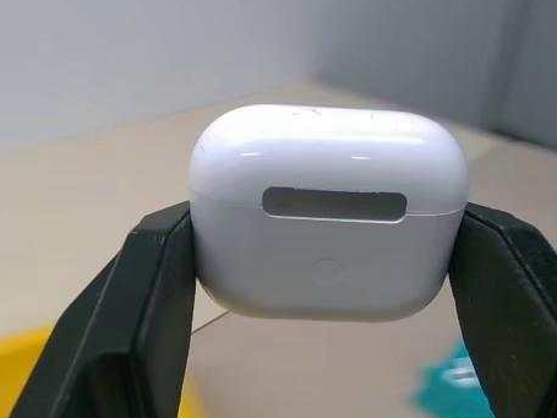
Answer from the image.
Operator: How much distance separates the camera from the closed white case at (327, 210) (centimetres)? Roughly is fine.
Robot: 8 cm
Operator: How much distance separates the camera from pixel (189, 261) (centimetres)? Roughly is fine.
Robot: 9 cm
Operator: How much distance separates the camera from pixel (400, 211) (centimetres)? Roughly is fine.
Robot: 8 cm
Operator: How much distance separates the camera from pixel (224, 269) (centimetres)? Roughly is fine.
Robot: 9 cm
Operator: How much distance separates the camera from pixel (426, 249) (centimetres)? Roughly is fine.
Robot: 9 cm
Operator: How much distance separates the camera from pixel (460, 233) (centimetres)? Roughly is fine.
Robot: 9 cm
